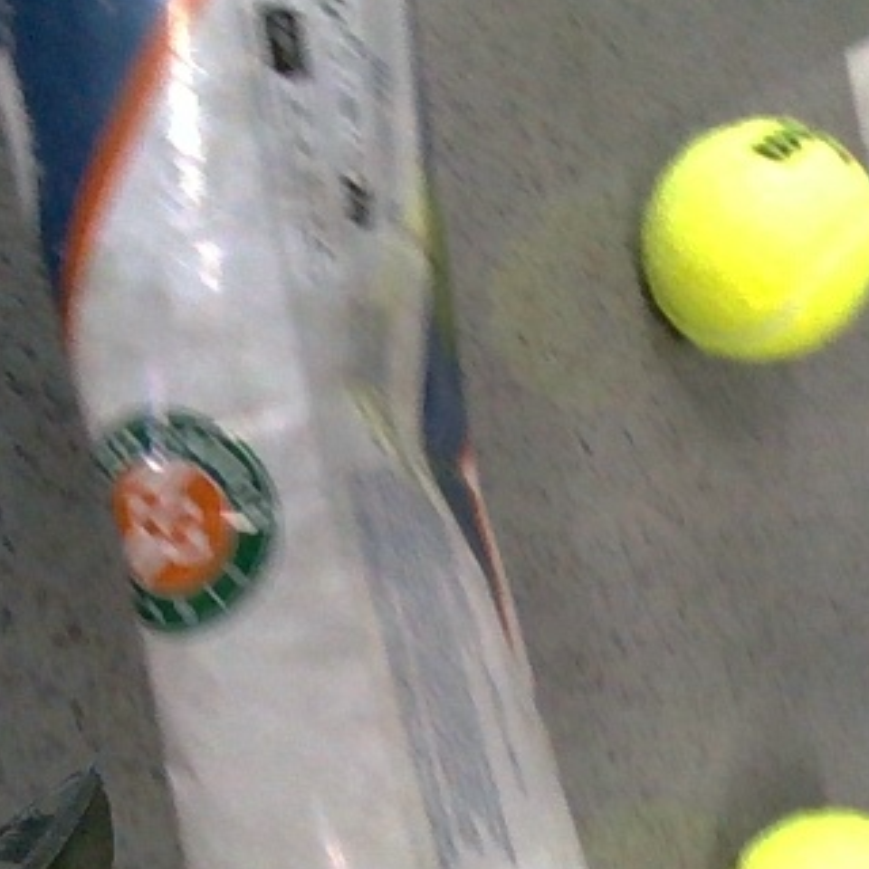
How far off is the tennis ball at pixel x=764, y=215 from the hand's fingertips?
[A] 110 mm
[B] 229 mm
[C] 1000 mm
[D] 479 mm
[B]
